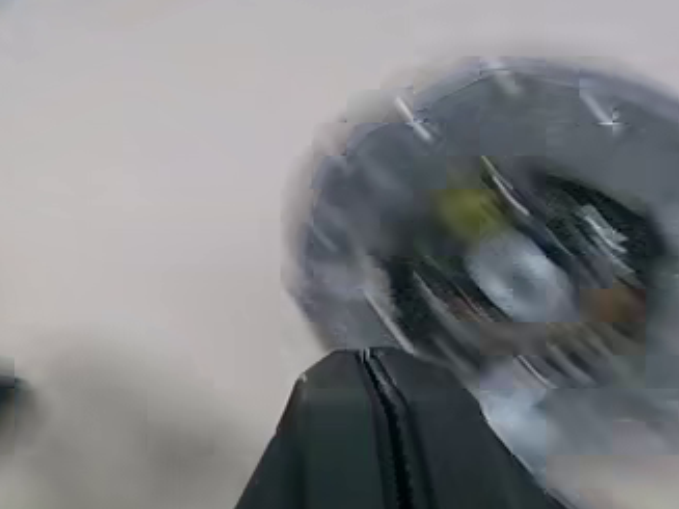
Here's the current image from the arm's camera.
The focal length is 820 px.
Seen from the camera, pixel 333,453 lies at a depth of 7.0 cm.
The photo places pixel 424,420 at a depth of 7.4 cm.
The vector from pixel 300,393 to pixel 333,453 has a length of 1.2 cm.
